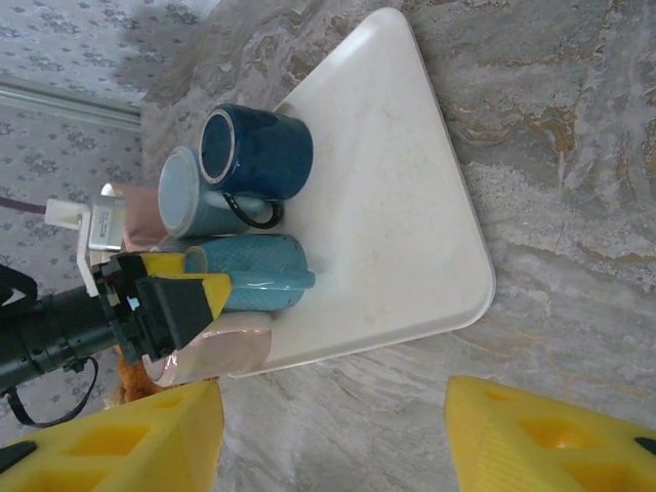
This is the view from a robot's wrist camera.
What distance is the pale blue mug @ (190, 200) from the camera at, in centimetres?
42.0 centimetres

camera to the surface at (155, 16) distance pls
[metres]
0.579 metres

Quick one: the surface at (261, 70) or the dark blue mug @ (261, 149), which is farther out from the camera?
The surface at (261, 70)

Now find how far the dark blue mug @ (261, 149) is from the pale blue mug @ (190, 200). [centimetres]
10.6 centimetres

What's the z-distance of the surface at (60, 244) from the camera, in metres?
0.708 metres

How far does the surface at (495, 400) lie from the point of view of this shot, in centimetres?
7.8 centimetres

